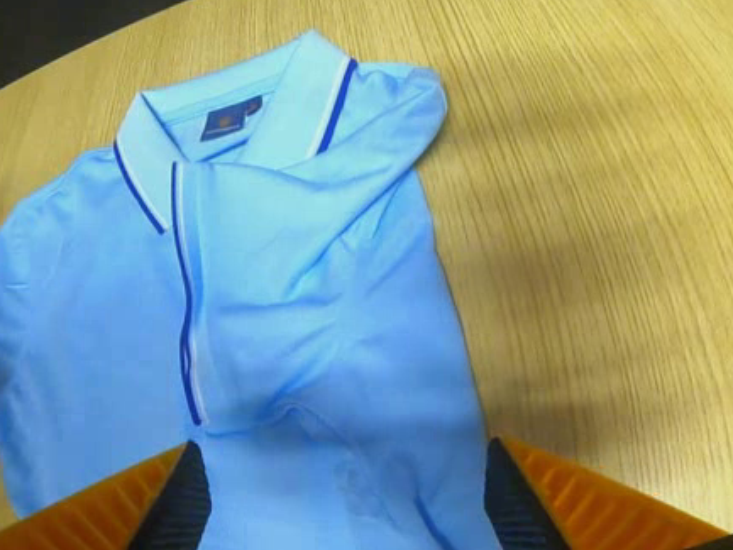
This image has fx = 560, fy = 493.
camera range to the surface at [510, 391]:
220 mm
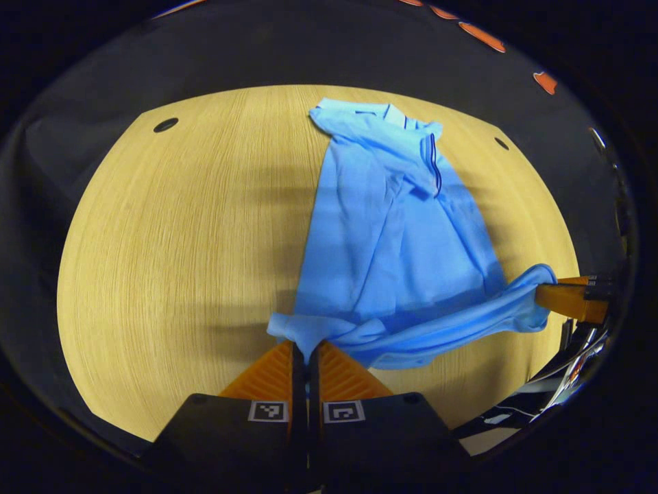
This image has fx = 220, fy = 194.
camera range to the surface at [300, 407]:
67 mm
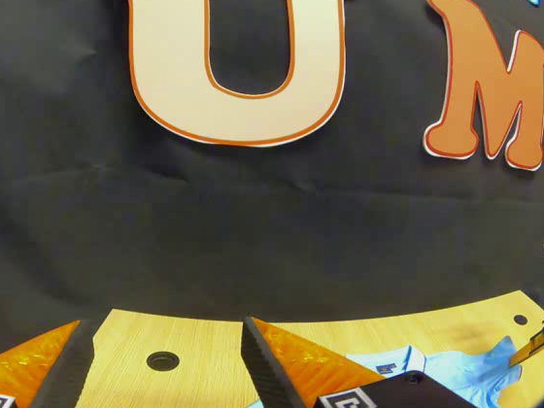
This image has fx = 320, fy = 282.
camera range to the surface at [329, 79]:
380 mm
